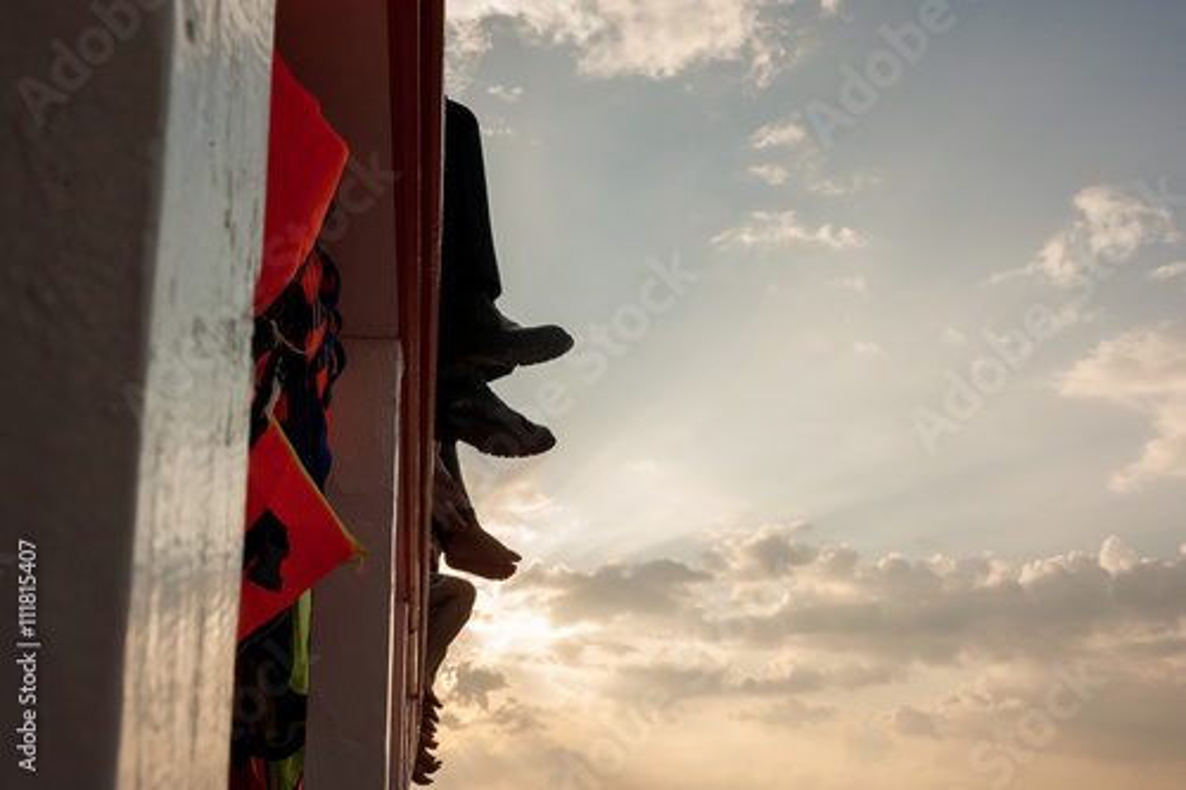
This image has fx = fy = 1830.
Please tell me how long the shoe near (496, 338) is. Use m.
Approximately 0.26 m.
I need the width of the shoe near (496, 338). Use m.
Approximately 0.11 m.
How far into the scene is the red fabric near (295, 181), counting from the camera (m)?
Approximately 2.39 m.
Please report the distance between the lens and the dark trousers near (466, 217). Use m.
Approximately 3.76 m.
